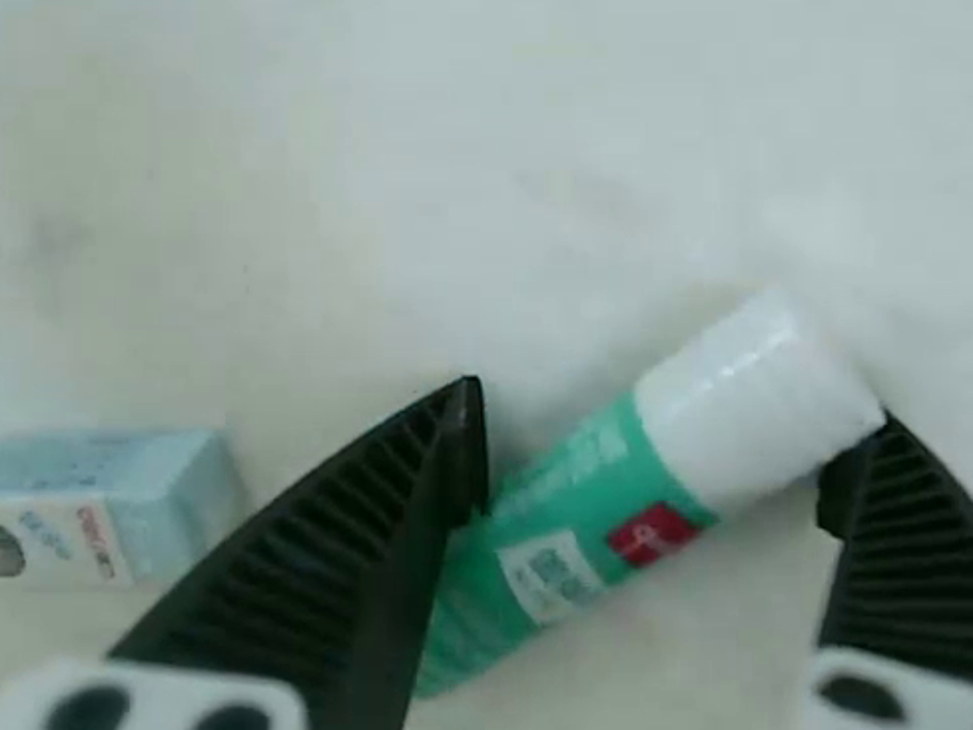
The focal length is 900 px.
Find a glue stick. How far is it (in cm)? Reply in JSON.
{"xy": [643, 517], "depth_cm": 11.8}
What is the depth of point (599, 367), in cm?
12.9
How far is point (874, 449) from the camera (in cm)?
11.1
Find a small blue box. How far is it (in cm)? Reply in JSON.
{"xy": [46, 505], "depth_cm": 12.8}
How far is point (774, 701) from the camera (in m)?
0.147
